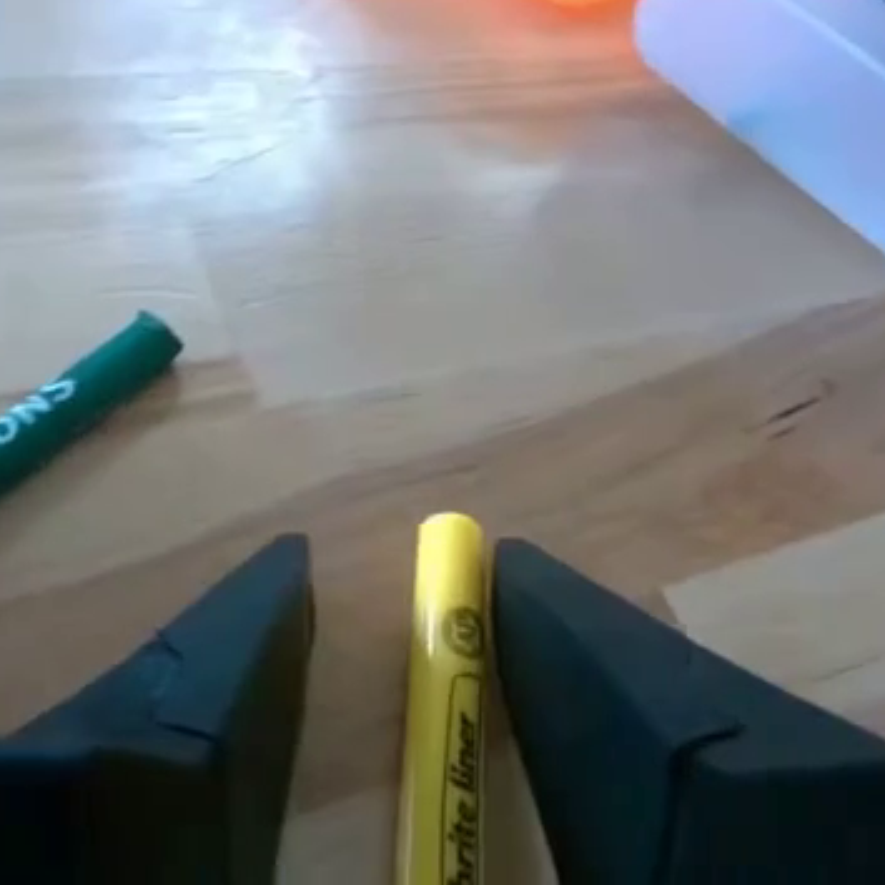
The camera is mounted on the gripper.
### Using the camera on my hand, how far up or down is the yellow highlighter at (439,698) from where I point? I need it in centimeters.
down by 0.8

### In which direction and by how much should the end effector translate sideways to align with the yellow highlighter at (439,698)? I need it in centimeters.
right by 0.3

